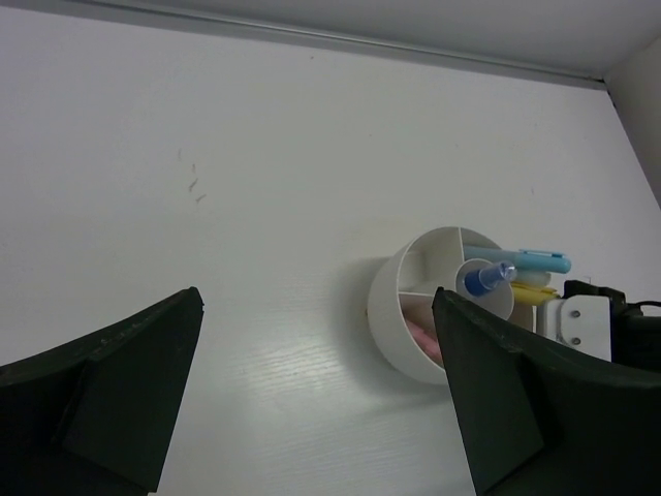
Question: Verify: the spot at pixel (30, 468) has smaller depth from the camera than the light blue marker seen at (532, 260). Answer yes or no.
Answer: Yes

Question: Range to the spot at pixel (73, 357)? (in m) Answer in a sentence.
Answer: The distance from the camera to the spot at pixel (73, 357) comes out to 0.085m.

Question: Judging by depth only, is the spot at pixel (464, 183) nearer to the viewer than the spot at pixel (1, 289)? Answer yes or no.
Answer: No

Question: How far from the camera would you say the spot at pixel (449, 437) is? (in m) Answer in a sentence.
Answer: In this image, the depth of the spot at pixel (449, 437) is roughly 0.419m.

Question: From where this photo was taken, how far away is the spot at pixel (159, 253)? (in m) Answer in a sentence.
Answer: The camera is separated from the spot at pixel (159, 253) by 0.392m.

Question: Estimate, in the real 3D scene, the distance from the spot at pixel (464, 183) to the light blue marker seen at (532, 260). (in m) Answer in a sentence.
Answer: In the real scene, the spot at pixel (464, 183) and the light blue marker seen at (532, 260) are separated by 0.204m, point to point.

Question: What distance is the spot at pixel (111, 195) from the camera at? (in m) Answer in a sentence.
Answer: Seen from the camera, the spot at pixel (111, 195) lies at a depth of 0.397m.

